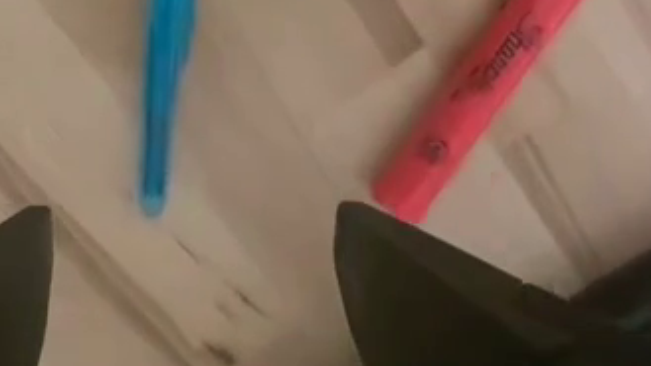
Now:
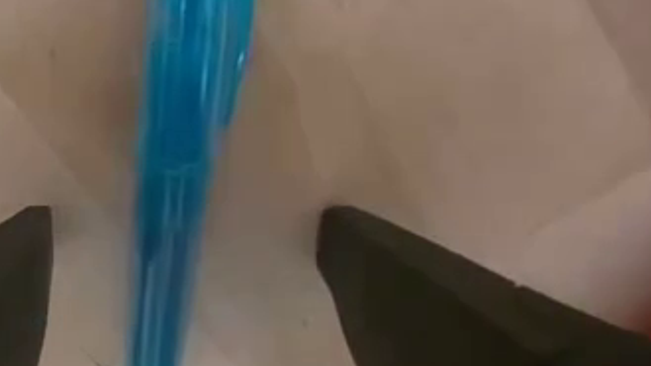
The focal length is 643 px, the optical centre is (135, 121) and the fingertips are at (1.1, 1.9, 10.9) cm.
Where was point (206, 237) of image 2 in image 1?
[179, 120]
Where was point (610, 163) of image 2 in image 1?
[365, 70]
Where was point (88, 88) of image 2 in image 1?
[117, 45]
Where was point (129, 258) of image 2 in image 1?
[139, 127]
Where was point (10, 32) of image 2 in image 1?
[82, 20]
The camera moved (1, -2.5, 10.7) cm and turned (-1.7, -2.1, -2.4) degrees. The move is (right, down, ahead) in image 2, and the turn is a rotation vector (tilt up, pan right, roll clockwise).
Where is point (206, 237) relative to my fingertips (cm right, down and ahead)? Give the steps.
Same point in image 1: (179, 120)
Lens distortion: small
Without the rotation = (179, 120) rotated by (1.7, 2.1, 2.4) degrees = (203, 103)
Shift in y = 103 - 237 = -134 px
Pixels from centre = 103 - 121 = -18 px
Depth = (focal length · move down - pixels from centre · move ahead) / shift = (643 · (-2.5) - (-18) · 10.7) / (-134) = (-1607.5 - (-192.6)) / (-134) = -1414.9 / (-134) = 10.6 cm
Right of the camera = (x - centre x) · depth / focal length = (206 - 135) · 10.6 / 643 = 1.2 cm
Down from the camera = (y - centre y) · depth / focal length = (237 - 121) · 10.6 / 643 = 1.9 cm
From the fingertips = (right, down, depth) - fingertips = (1.2, 1.9, 10.6) - (1.1, 1.9, 10.9) = (0.1, 0.0, -0.3) cm
Is that point where the fingertips would close? yes
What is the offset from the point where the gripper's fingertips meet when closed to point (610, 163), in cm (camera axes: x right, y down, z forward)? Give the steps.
Same point in image 1: (365, 70)
Lens distortion: small
Without the rotation = (365, 70) rotated by (1.7, 2.1, 2.4) degrees = (395, 60)
Shift in x = 395 - 610 = -215 px
Pixels from centre = 395 - 135 = 260 px
Depth = (focal length · move right - pixels from centre · move ahead) / shift = (643 · 1 - 260 · 10.7) / (-215) = (643 - 2782) / (-215) = -2139 / (-215) = 9.9 cm
Right of the camera ≈ 7.5 cm
Down from the camera ≈ 0.7 cm
From the fingertips = (right, down, depth) - fingertips = (7.5, 0.7, 9.9) - (1.1, 1.9, 10.9) = (6.4, -1.2, -1.0) cm
Is that point where the fingertips would close? no
